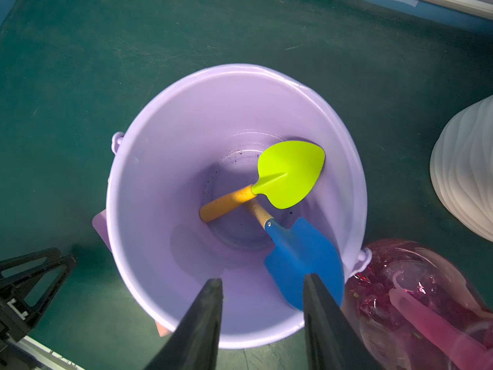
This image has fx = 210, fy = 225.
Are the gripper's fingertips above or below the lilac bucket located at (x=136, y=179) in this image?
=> Below.
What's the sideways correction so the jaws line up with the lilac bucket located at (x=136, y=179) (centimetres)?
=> Left by 10.8 cm.
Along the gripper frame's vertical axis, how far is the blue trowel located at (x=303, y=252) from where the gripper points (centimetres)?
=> Down by 4.6 cm.
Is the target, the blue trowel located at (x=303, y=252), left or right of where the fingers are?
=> Right.
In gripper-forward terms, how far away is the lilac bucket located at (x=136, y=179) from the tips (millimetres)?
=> 103 mm.
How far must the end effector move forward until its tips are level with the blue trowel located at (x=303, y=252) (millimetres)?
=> 67 mm.
